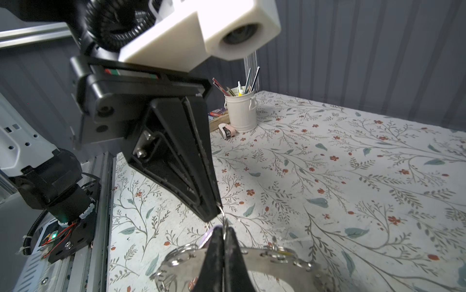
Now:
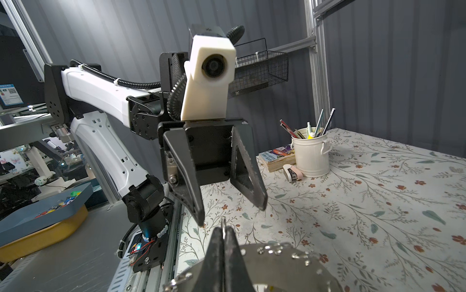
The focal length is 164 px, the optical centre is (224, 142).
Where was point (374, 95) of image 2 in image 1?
[289, 59]
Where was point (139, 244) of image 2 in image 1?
[55, 233]
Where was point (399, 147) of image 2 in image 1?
[305, 102]
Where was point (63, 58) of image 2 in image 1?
out of view
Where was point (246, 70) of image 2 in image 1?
hidden
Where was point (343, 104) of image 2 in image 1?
[268, 67]
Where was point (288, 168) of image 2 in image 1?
[223, 127]
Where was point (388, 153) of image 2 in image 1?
[298, 107]
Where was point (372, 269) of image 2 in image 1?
[283, 190]
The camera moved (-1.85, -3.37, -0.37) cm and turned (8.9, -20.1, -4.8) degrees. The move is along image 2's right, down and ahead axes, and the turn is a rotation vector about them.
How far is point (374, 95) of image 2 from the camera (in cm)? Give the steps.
Same point in image 1: (289, 59)
Lens distortion: small, but non-square pixels can throw off triangulation
Depth ≈ 56.3 cm
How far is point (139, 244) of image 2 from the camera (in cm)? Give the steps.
Same point in image 1: (55, 233)
Lens distortion: small, but non-square pixels can throw off triangulation
Depth ≈ 41.8 cm
